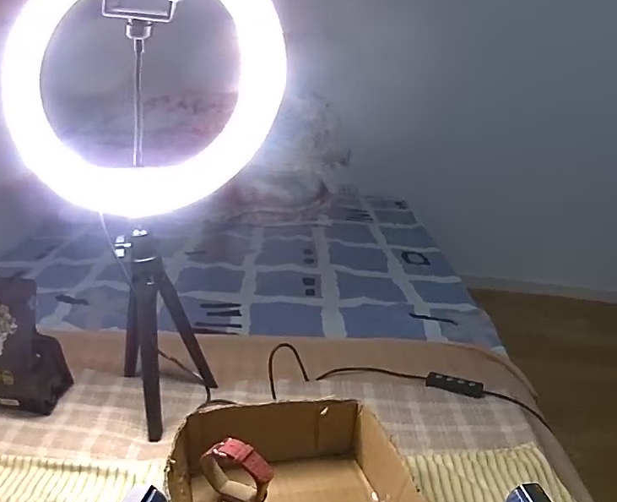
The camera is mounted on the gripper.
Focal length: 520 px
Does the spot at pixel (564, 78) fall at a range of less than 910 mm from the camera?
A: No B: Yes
A
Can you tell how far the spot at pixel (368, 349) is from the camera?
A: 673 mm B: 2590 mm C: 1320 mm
A
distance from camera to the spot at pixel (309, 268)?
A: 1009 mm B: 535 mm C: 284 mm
A
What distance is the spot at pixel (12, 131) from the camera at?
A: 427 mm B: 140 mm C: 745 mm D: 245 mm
A
